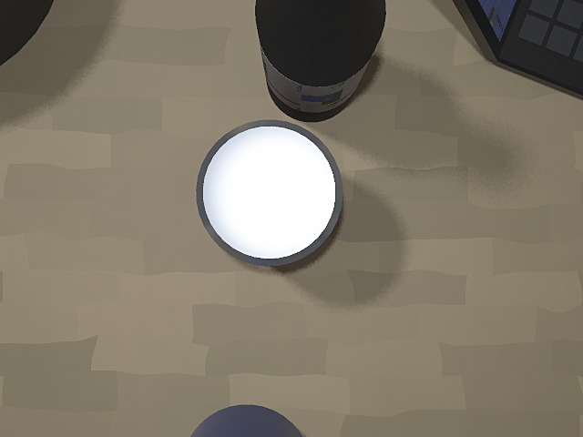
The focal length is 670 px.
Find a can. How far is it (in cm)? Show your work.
Position in the image: (269, 192)
Endpoints: (196, 192), (342, 192)
Size in pixels = 342 - 196 = 146 px
True size ≈ 7.3 cm
Depth = focal length · true size / size in pixels = 670 · 7.3 / 146 = 33.5 cm
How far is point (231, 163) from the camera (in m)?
0.334
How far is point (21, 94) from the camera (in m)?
0.445
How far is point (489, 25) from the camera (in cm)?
40.3
